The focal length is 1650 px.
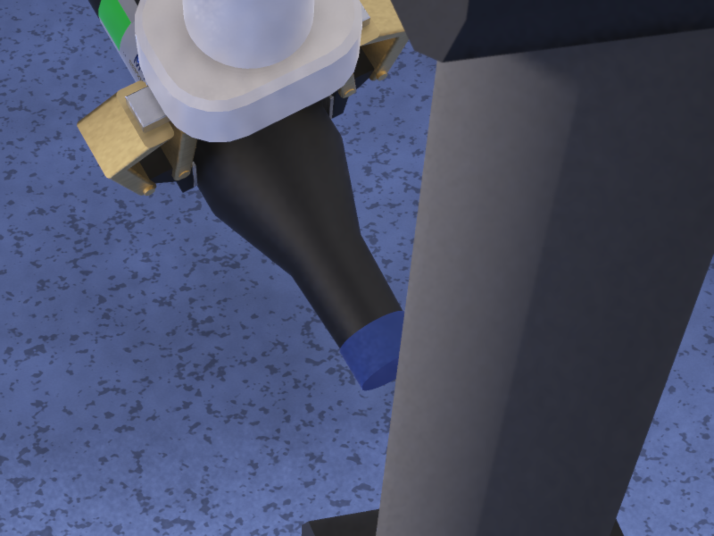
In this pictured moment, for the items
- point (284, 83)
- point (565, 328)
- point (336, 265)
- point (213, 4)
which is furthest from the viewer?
point (336, 265)

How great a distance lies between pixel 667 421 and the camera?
2.190ft

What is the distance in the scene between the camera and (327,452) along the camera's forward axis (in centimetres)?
65.5

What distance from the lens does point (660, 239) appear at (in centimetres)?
23.7

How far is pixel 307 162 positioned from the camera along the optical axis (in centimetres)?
63.8

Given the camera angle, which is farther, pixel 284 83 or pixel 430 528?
pixel 284 83

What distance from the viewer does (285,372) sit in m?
0.690

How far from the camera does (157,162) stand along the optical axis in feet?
2.076

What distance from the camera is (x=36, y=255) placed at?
0.752m

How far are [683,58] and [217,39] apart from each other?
1.203ft

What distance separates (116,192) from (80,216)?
0.024 meters

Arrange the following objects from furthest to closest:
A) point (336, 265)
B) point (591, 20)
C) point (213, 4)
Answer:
point (336, 265) > point (213, 4) > point (591, 20)

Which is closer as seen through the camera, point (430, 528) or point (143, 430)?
point (430, 528)

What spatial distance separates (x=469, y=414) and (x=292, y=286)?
457mm

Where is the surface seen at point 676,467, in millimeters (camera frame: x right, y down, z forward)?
(125, 78, 647)

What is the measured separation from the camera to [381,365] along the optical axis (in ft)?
2.042

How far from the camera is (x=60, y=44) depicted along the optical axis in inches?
35.16

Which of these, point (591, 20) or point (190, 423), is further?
point (190, 423)

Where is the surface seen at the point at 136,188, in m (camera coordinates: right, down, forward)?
(-0.083, -0.030, 0.625)

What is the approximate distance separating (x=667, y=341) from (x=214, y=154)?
394 mm

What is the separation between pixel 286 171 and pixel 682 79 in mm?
432

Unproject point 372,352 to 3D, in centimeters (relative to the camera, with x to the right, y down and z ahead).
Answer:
(0.6, 3.2, 62.4)

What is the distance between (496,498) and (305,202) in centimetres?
35.0
